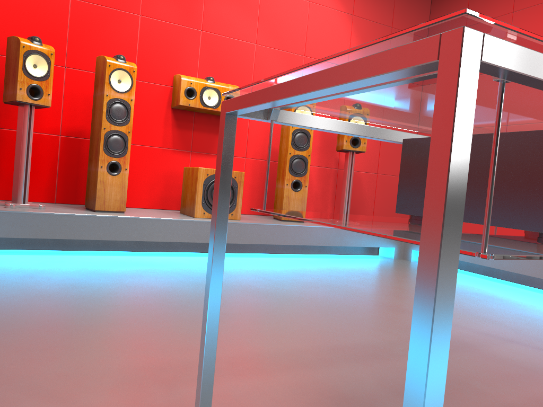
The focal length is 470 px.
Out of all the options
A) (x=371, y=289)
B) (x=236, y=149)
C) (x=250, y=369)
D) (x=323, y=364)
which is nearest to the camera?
(x=250, y=369)

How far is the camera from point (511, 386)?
1396mm

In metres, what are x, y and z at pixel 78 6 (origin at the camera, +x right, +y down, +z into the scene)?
(-1.41, -1.44, 3.44)

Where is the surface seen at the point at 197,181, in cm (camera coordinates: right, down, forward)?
(-52, -16, 332)

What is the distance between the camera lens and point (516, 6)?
162 inches

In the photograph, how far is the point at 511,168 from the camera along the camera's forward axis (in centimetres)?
69

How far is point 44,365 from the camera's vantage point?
1237 mm

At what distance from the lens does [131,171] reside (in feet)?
12.2

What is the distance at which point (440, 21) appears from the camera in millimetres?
418

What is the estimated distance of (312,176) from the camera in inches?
177

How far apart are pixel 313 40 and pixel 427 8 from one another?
59.6 inches

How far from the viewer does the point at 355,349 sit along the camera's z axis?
62.8 inches

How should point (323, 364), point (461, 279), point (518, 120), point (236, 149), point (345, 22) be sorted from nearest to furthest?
1. point (518, 120)
2. point (323, 364)
3. point (461, 279)
4. point (236, 149)
5. point (345, 22)

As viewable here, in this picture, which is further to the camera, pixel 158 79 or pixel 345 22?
pixel 345 22

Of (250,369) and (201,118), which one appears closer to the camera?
(250,369)

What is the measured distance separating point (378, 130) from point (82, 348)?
1.04 metres

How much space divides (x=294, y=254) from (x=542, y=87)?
3.30m

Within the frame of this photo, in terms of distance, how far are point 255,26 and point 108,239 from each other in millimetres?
2309

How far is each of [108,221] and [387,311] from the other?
1744mm

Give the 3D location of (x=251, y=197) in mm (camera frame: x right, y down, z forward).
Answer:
(-183, -50, 4207)

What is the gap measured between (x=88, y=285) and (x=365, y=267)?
1.96 meters

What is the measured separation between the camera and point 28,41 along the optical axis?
2.84 metres
